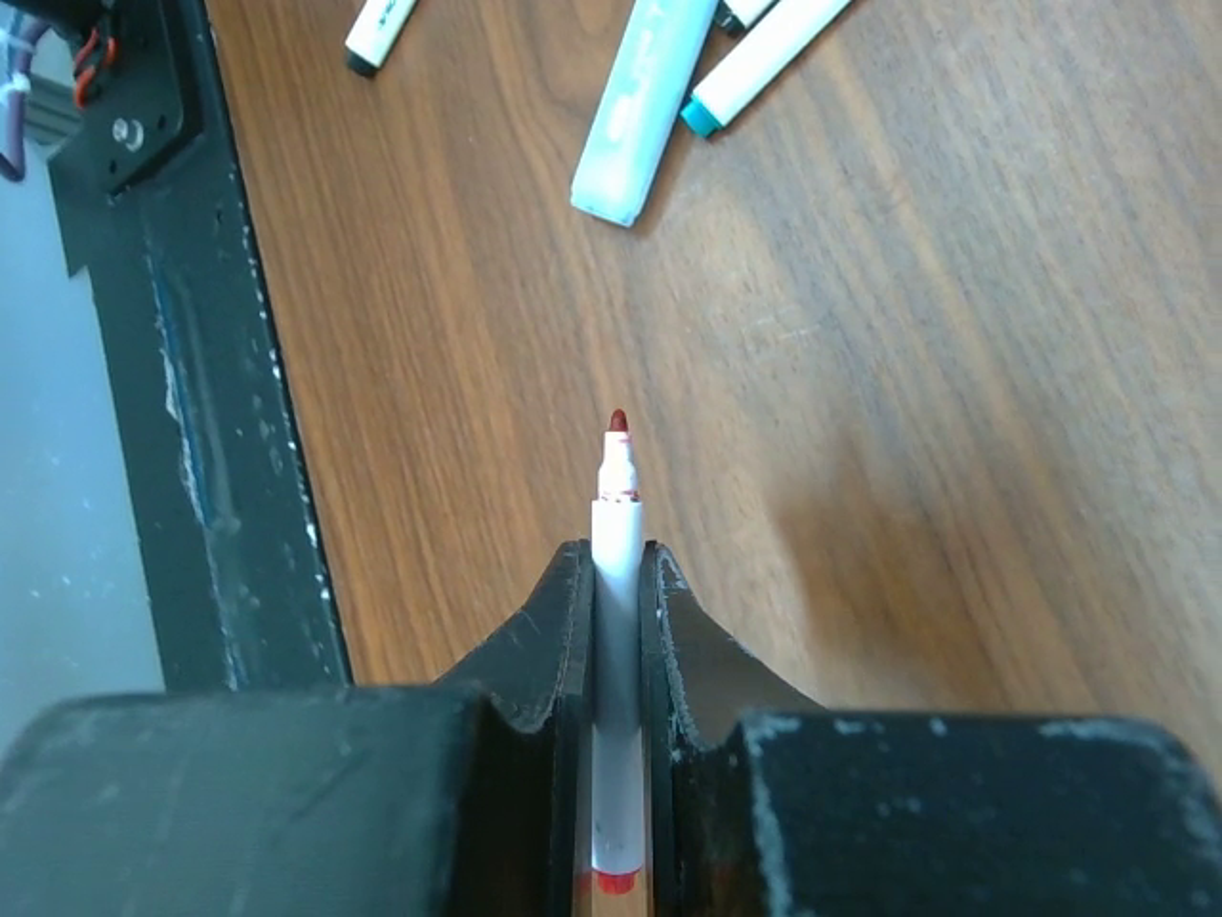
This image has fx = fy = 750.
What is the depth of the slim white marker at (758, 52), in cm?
20.7
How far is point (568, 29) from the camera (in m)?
0.240
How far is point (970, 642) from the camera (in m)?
0.185
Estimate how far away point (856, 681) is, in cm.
19.8
